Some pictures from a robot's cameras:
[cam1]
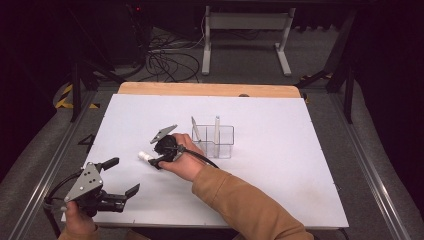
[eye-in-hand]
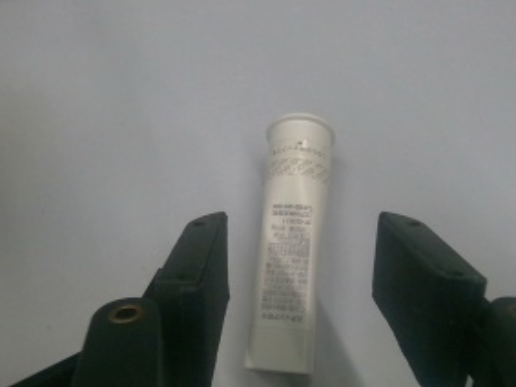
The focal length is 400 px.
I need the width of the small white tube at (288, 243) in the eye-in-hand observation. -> 1.8 centimetres
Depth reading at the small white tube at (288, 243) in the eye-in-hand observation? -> 12.7 centimetres
